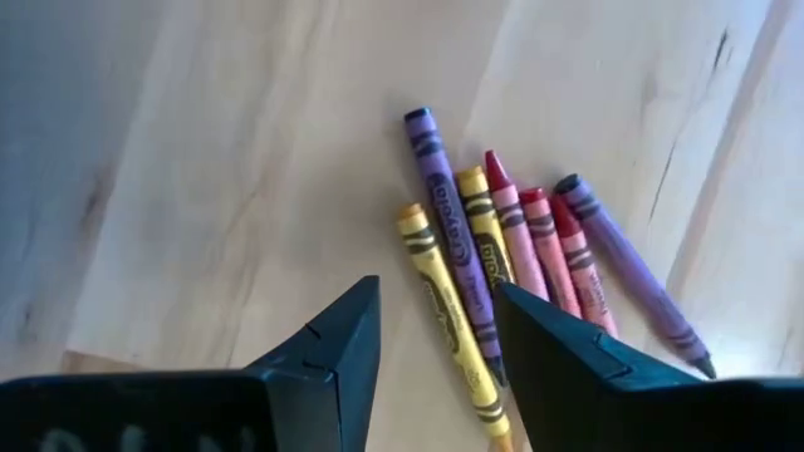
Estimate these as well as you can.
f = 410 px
If this photo were flipped top-to-bottom, would the purple crayon near <420, 121> appear to the right or left of the red-pink crayon near <579, 258>?
left
If y counts upward from the bottom of the image, does min(y of the red-pink crayon near <579, 258>, y of the pink crayon near <504, 188>) equal the y of the red-pink crayon near <579, 258>?
yes
If you rotated this photo by 180 degrees, would the red-pink crayon near <579, 258> be the lower of the two, compared with the purple crayon near <420, 121>?
no
If the image were rotated a full 360 degrees, which side would the red-pink crayon near <579, 258> be on, left or right?
right
